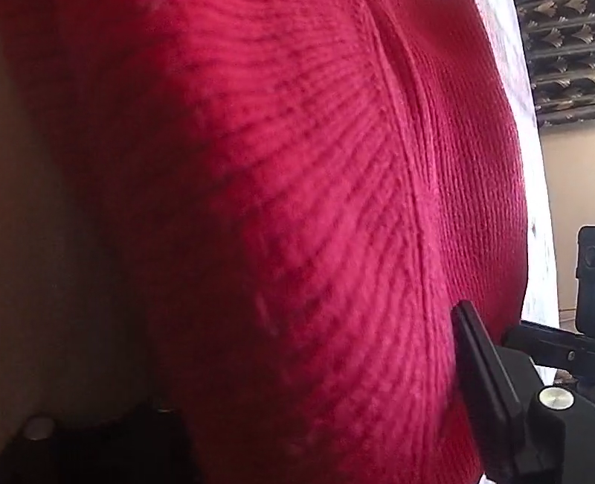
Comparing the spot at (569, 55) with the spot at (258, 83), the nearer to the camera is the spot at (258, 83).
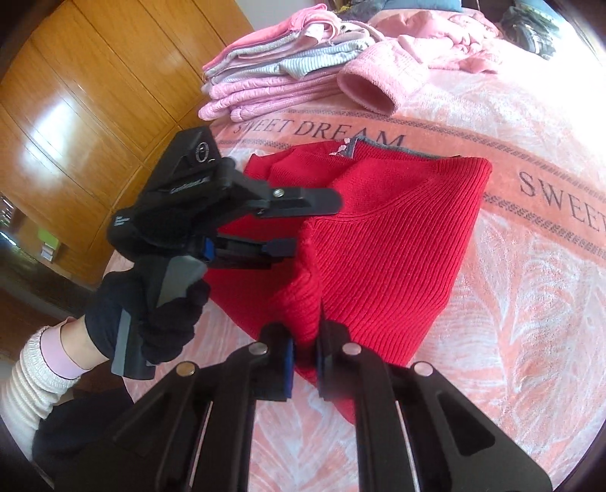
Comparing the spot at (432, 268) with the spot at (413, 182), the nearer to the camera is the spot at (432, 268).
